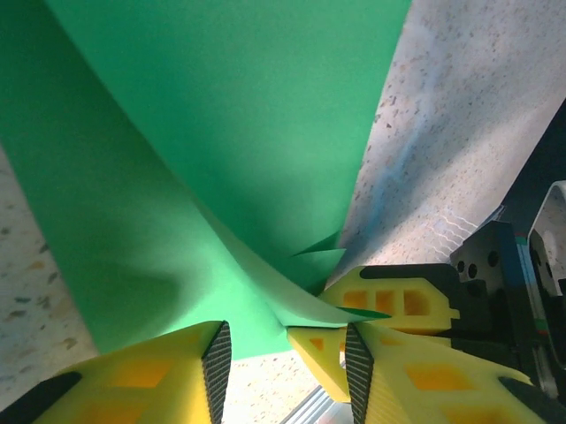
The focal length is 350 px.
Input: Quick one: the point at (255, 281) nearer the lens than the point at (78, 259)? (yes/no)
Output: no
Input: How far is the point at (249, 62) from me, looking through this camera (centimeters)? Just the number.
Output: 7.0
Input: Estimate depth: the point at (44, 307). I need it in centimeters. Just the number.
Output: 6.6
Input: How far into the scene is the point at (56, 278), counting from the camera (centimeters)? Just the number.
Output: 6.4
